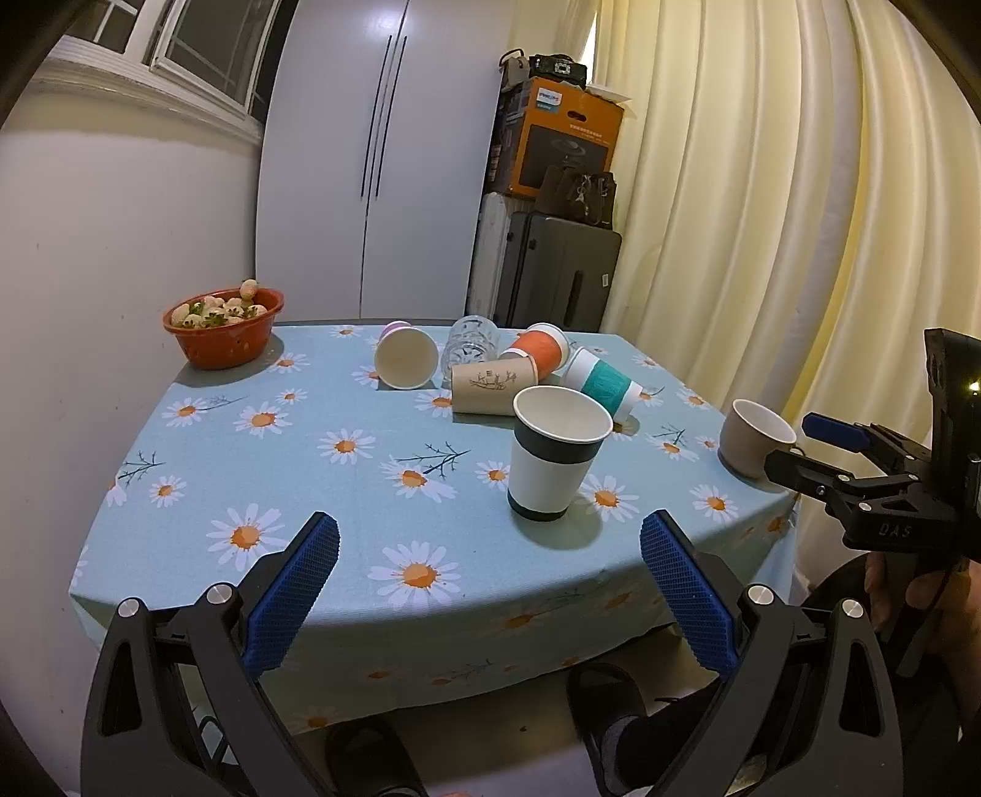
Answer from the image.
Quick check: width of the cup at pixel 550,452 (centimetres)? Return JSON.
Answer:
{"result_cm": 5.9}
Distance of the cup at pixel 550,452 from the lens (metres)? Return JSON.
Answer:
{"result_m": 0.254}
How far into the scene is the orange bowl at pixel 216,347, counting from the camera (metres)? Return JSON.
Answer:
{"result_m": 0.374}
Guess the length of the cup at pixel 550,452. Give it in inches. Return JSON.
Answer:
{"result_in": 4.2}
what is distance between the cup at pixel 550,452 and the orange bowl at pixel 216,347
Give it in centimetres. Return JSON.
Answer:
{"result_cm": 41.3}
